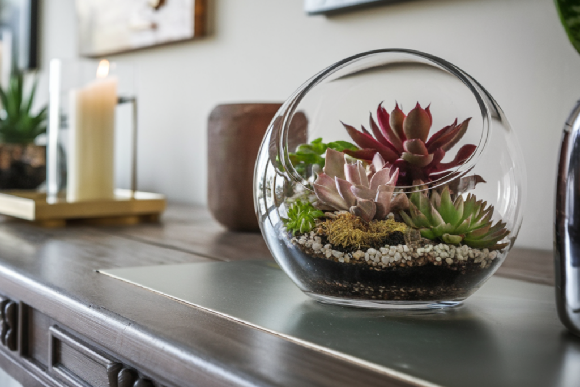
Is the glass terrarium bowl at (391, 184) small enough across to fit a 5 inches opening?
no
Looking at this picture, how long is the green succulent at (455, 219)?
3 inches
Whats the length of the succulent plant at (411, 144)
4 inches
